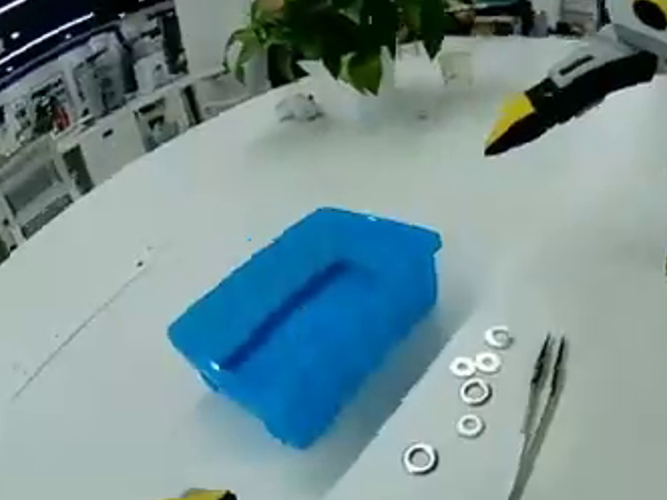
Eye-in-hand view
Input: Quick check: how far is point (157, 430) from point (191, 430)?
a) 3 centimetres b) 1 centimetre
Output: a
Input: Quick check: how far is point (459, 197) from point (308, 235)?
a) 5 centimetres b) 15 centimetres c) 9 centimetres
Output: b
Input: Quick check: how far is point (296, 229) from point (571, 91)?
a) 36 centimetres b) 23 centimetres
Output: b
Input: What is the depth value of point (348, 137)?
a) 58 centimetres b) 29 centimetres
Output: a
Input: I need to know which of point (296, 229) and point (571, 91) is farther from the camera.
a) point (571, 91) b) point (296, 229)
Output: b
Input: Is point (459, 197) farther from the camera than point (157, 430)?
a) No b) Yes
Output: b
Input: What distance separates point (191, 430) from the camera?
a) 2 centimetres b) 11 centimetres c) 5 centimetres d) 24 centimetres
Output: d
